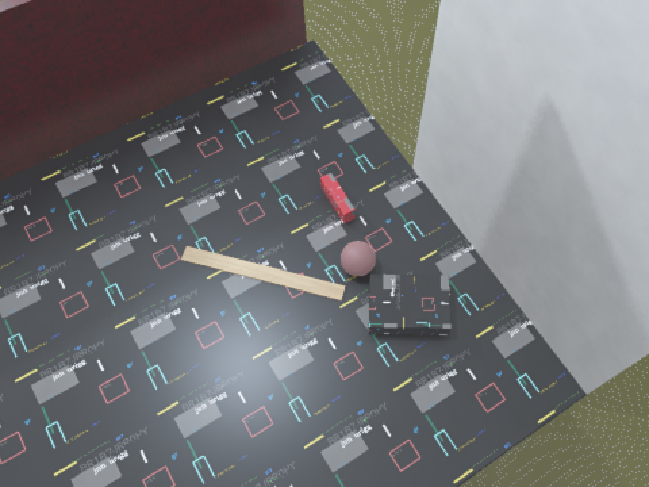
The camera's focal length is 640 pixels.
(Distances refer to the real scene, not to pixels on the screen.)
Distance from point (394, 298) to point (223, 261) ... 28.6 cm
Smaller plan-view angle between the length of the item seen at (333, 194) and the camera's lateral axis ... 61°
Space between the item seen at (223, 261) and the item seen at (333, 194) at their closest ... 11.1 cm
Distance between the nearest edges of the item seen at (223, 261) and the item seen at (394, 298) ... 3.8 cm
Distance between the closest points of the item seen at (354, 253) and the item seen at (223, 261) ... 2.1 cm
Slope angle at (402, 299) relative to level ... 0°
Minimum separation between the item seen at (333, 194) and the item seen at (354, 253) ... 5.3 cm
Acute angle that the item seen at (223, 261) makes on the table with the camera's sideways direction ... 16°
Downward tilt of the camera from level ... 64°
